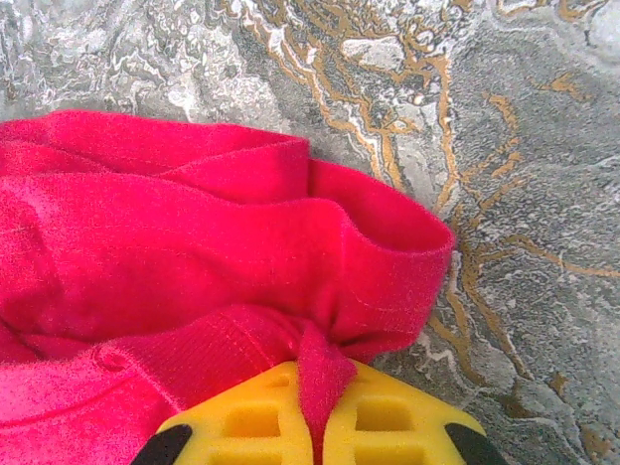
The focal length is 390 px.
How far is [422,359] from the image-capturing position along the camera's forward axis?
9.0cm

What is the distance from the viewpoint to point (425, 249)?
86mm

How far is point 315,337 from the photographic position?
85 millimetres

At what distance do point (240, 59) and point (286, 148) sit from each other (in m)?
0.037

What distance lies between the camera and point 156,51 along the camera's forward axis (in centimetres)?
12.5

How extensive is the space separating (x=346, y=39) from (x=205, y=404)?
91mm

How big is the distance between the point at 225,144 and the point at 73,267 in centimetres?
5.3

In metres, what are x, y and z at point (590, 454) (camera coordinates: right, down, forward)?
(0.056, 0.045, 0.077)

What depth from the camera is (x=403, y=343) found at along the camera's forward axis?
3.48 inches

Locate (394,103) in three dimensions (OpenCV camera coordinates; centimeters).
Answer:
(2.1, -3.1, 9.4)

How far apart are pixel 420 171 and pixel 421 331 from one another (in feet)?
0.123

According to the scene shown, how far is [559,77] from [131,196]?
10.1 cm

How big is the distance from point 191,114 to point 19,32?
0.316 ft

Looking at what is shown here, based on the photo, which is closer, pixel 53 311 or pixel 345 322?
pixel 345 322

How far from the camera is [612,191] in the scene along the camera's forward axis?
0.250 feet

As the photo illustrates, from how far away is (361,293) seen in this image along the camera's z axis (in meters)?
0.083

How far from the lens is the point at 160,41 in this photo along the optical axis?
0.125 metres

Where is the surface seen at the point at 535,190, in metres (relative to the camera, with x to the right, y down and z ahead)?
(0.048, -0.009, 0.082)

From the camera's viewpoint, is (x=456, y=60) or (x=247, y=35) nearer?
(x=456, y=60)

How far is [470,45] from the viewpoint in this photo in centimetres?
8.7
